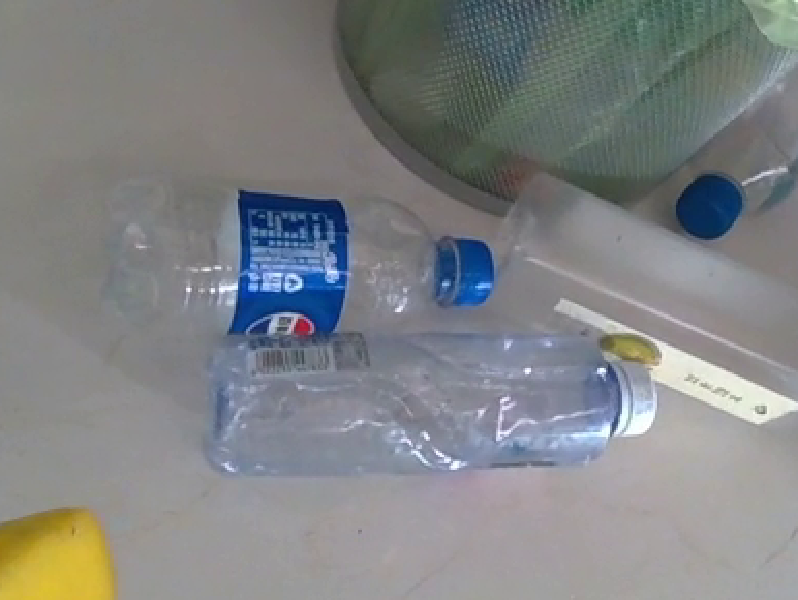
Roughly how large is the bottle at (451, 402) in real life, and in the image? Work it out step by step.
Actual size ≈ 17.7 cm
Opposite edges: (213, 408), (653, 398)
Size in the image = √((653 − 213)² + (408 − 398)²) = 440 px
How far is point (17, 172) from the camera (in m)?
0.34
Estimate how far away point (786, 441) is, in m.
0.41
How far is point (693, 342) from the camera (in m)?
0.36
